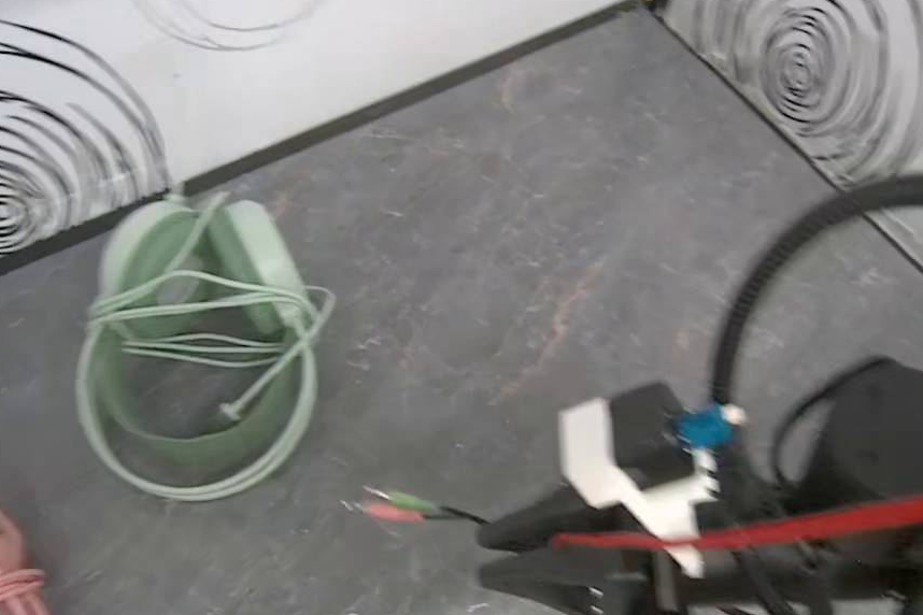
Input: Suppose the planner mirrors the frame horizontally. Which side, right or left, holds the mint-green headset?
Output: right
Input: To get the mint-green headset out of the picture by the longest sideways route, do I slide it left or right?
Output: right
